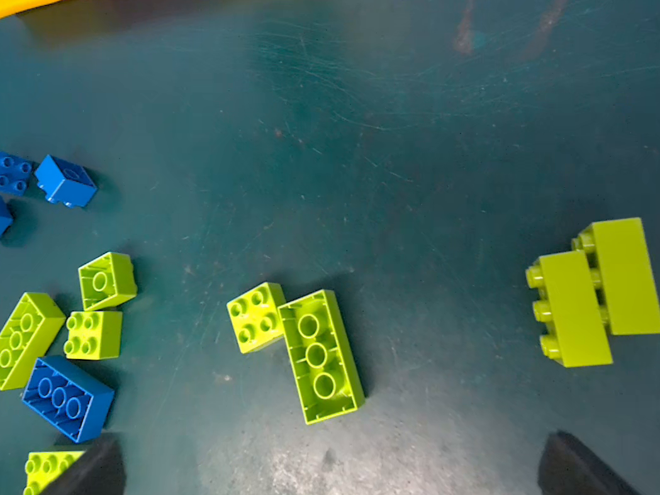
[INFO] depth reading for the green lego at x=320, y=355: 25 centimetres
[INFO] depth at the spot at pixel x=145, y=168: 33 centimetres
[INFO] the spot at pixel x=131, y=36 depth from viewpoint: 36 centimetres
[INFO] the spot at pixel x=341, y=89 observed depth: 29 centimetres
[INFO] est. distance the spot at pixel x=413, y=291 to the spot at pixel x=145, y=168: 23 centimetres
